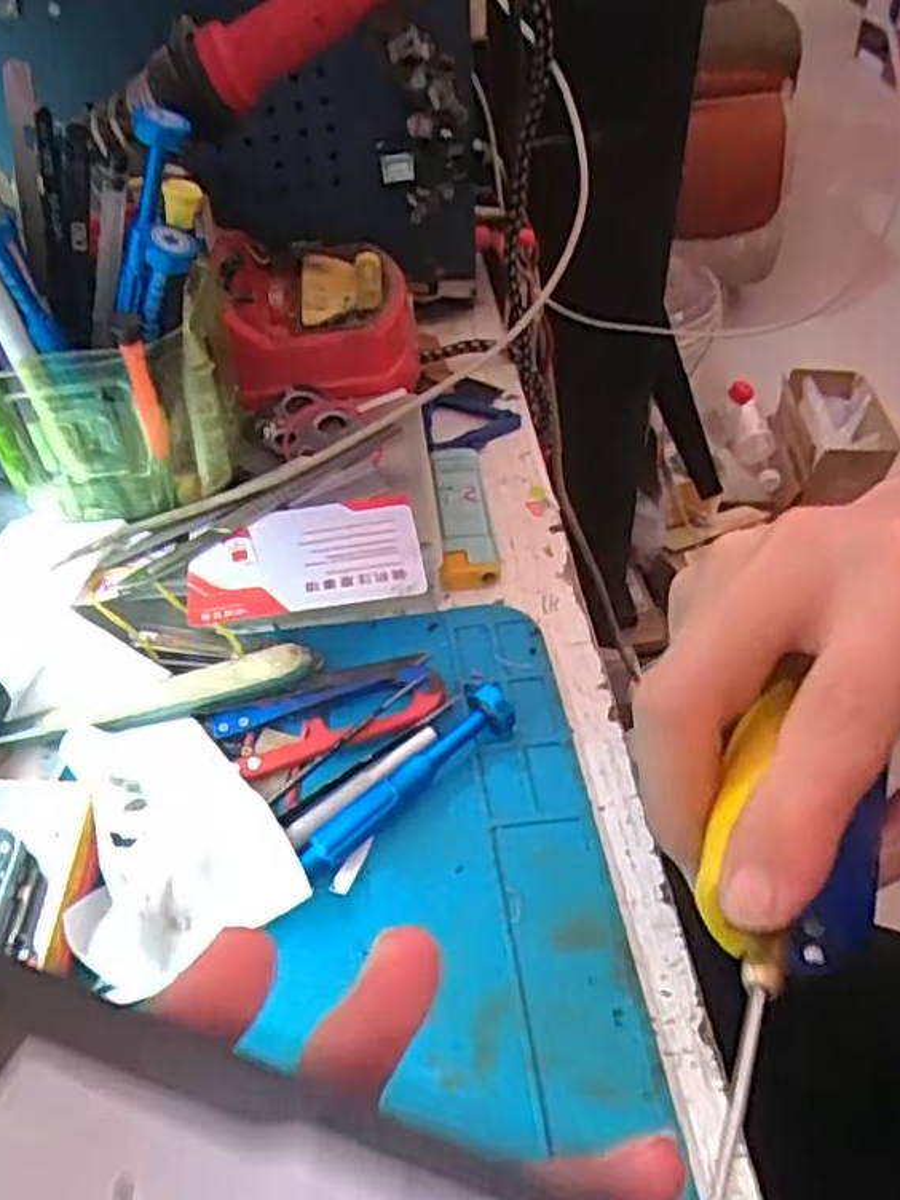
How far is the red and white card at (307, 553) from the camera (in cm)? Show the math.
Endpoints: (187, 580), (419, 542)
Real size ≈ 8.7 cm
Apparent size = √((419 − 187)² + (580 − 542)²) = 235 px
Focal length ≈ 920 px
Distance from the camera = focal length × real size / apparent size = 920 × 8.7 / 235 = 34.1 cm
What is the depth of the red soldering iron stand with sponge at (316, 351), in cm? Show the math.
Endpoints: (222, 321), (416, 321)
Real size ≈ 8.9 cm
Apparent size = 416 − 222 = 194 px
Distance from the camera = focal length × real size / apparent size = 920 × 8.9 / 194 = 42.2 cm
